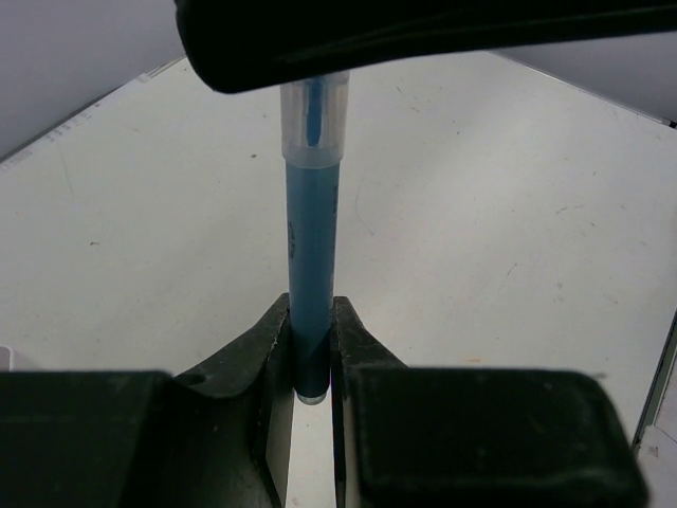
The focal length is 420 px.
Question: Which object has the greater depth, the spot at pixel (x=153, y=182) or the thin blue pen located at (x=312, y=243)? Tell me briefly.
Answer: Looks like the spot at pixel (x=153, y=182).

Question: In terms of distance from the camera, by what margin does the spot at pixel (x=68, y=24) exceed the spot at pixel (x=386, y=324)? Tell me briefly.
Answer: 3.8 inches, approximately.

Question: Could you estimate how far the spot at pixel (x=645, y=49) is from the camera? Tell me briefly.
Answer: It's about 22.2 inches away.

